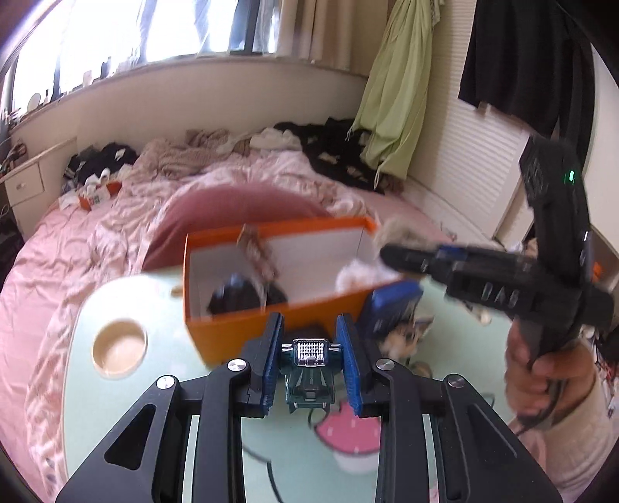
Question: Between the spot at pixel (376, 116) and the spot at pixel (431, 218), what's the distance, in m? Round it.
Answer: ~0.52 metres

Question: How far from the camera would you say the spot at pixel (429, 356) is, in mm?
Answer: ~227 millimetres

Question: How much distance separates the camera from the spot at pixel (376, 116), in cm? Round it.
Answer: ~90 centimetres

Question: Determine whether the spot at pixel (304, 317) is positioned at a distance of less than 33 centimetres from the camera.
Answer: yes

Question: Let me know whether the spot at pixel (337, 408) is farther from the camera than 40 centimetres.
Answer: no

